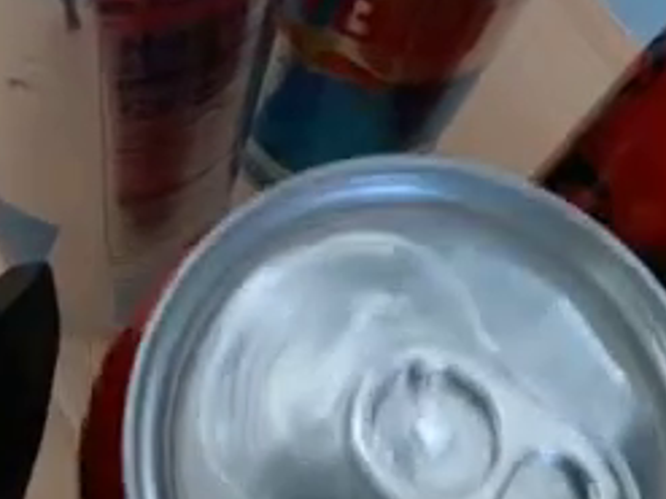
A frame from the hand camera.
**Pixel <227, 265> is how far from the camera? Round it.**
~3 inches.

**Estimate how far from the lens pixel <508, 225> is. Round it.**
~3 inches.

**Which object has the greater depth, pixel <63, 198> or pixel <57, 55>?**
Pixel <63, 198>.

